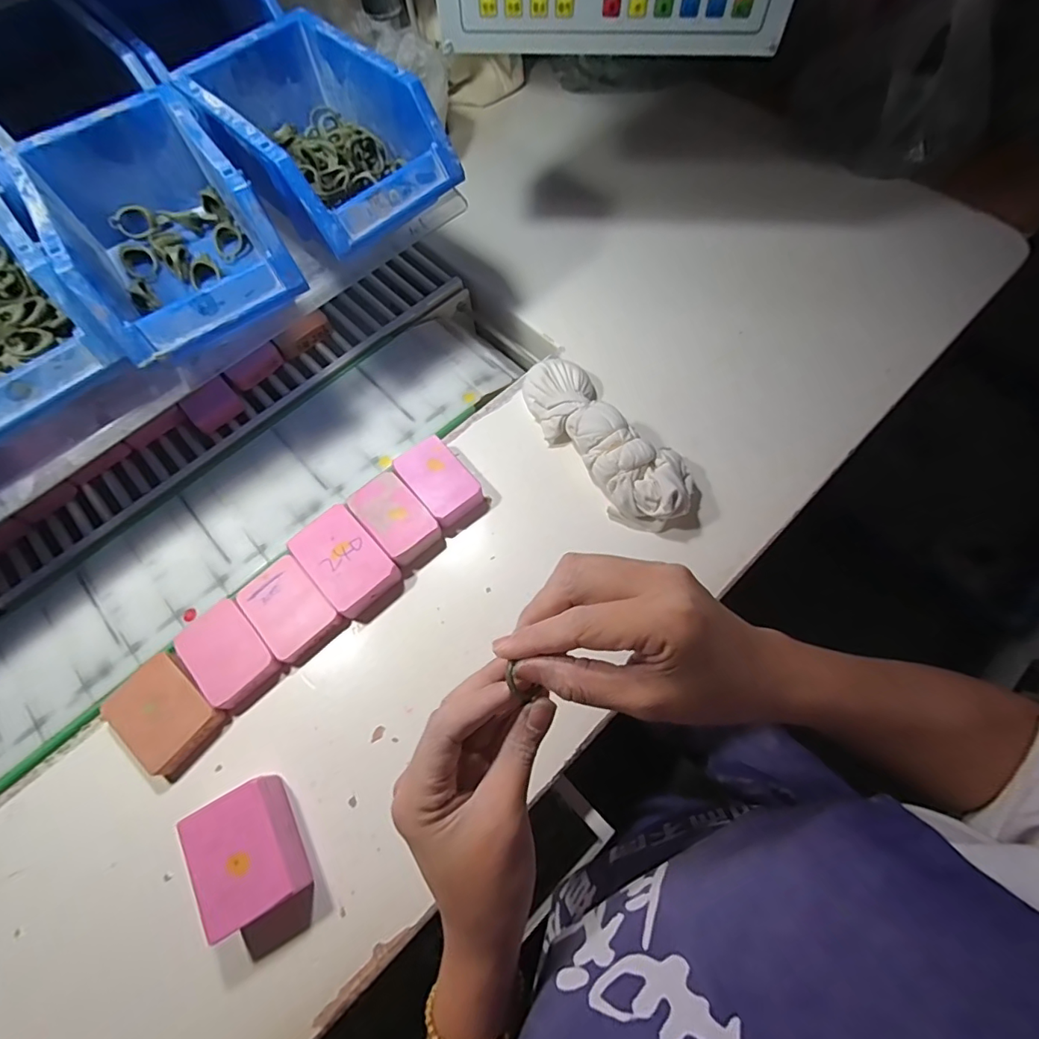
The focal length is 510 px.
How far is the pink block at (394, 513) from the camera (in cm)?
41.3
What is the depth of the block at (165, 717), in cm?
36.4
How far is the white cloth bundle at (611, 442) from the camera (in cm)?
42.7
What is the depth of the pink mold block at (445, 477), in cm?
42.7
